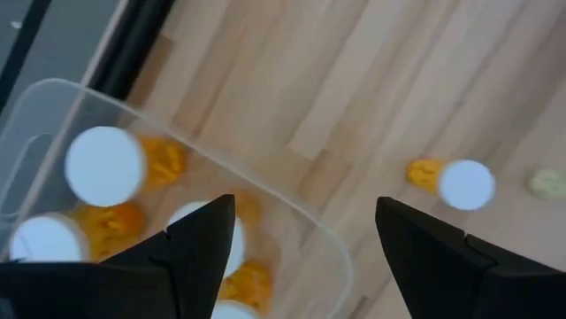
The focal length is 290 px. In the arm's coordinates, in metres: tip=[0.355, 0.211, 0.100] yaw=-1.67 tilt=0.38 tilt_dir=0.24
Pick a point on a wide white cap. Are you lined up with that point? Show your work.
Wide white cap: at (48, 239)
Spot straight below the gripper: (317, 189)
Gap right in the image ~ -0.141 m
Gap up in the image ~ -0.021 m
Image right, in the arm's axes = (cos(yaw), sin(yaw)) = (cos(-1.67), sin(-1.67)) = (-0.099, -0.995)
Image up, in the arm's axes = (-sin(yaw), cos(yaw)) = (0.995, -0.099)
Move = gap right * image right + gap up * image up = -0.141 * (-0.099, -0.995) + (-0.021) * (0.995, -0.099) = (-0.007, 0.142) m
Target = tip + move = (0.355, 0.211) + (-0.007, 0.142) = (0.348, 0.353) m
Length of the move = sqrt((-0.007)**2 + 0.142**2) = 0.142 m
Lined up (within 0.02 m)? 0.142 >= 0.02, so no
